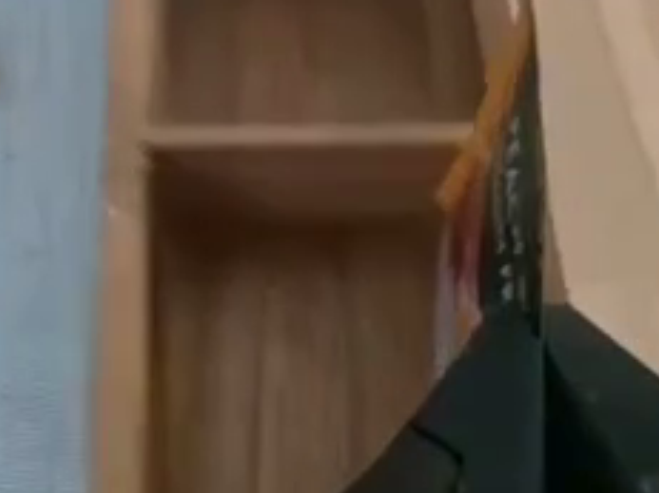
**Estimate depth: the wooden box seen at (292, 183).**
180 mm

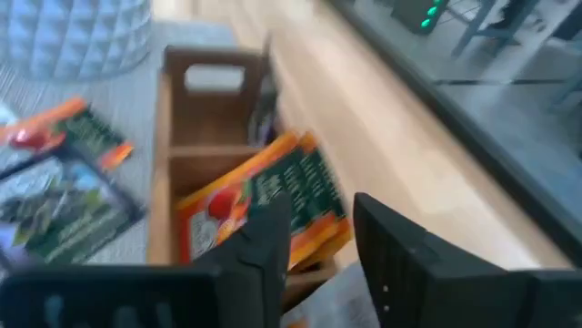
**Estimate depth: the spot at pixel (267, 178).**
150 mm

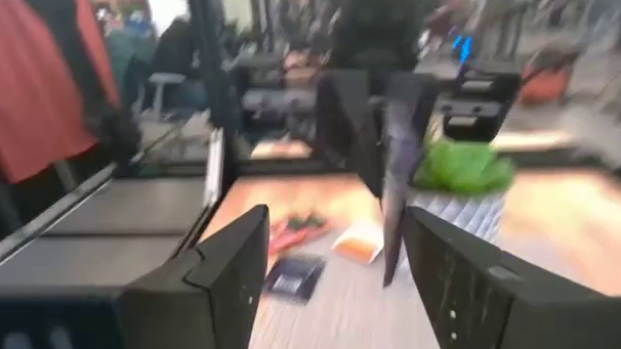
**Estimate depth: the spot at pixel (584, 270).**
409 mm

